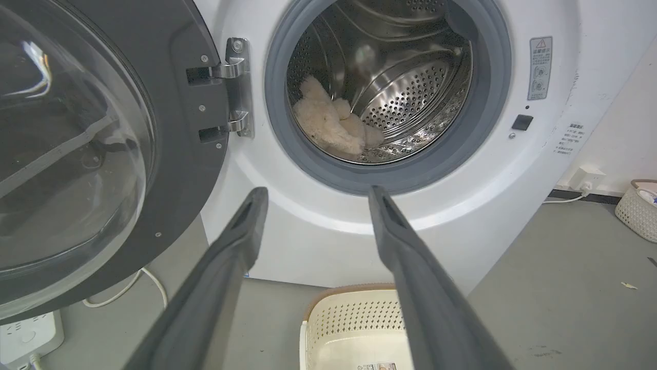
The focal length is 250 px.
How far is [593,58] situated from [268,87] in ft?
1.36

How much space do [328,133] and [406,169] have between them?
6.66 inches

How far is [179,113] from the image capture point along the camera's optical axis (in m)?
0.29

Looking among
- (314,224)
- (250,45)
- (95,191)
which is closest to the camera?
(95,191)

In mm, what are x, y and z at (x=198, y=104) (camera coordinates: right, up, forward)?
(-149, 89, 302)

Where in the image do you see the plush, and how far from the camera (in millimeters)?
(333, 129), 511 millimeters

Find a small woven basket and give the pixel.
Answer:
(636, 208)

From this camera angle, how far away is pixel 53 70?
0.566 ft

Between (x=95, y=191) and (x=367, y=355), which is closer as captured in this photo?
(x=95, y=191)

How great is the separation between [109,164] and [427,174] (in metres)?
0.42

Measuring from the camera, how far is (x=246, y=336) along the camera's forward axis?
20.95 inches

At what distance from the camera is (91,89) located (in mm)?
188

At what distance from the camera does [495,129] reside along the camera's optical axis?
0.37m

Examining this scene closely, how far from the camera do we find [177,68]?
270mm

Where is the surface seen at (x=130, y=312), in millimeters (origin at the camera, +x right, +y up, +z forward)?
(-430, -299, 549)

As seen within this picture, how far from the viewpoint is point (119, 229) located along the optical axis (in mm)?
254

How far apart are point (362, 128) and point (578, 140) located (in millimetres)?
372

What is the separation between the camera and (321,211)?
1.585ft

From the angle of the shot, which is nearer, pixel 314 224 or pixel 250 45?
pixel 250 45
